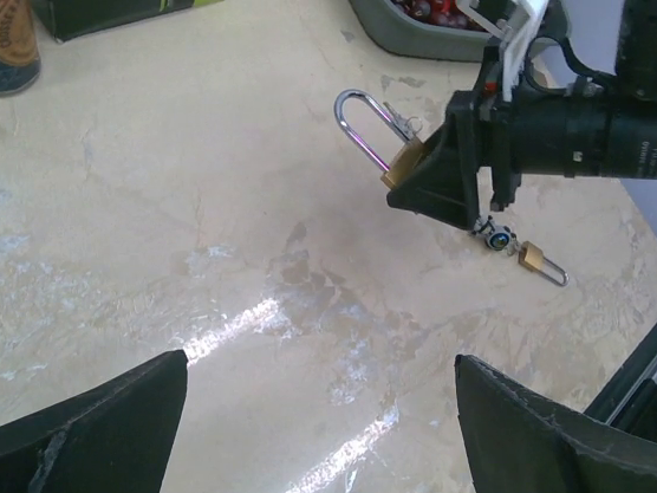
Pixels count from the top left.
Determine whether the large brass padlock at (x=411, y=154) is within 20in of the end-effector fingertips.
Answer:
Yes
